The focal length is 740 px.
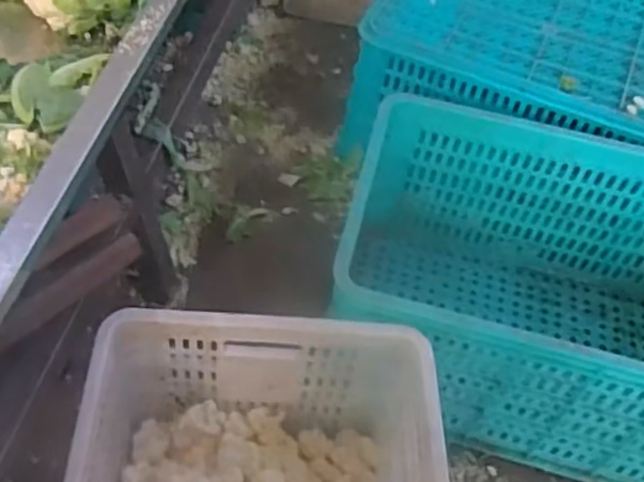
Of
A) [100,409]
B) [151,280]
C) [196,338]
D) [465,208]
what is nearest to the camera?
[100,409]

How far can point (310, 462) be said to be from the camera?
926mm

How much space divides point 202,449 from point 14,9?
602 mm

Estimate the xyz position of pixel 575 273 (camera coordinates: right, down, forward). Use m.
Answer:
(0.373, 0.048, 1.160)

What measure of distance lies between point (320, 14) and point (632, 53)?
2.132 ft

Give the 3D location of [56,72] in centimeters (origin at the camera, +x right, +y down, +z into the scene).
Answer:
(-29.4, -18.6, 79.2)

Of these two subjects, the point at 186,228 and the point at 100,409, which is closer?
the point at 100,409

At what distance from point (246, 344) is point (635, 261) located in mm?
624

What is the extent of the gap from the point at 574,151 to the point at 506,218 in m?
0.143

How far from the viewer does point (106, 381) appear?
74.9 cm

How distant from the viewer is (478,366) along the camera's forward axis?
87.2 centimetres

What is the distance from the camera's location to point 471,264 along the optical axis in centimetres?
116.6

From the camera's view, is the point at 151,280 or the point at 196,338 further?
the point at 151,280

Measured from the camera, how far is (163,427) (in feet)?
2.914

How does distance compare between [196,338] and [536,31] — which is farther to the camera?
[536,31]

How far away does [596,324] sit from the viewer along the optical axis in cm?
114.2

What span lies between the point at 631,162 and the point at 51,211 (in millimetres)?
758

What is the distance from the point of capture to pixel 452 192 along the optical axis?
1114mm

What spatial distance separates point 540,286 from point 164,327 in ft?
2.021

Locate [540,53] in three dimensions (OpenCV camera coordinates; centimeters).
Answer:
(31.0, -27.0, 111.0)

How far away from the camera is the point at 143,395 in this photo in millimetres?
861

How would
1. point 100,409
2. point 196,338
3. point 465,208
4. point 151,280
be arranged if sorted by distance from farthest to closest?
point 465,208 → point 151,280 → point 196,338 → point 100,409

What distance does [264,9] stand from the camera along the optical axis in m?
1.564
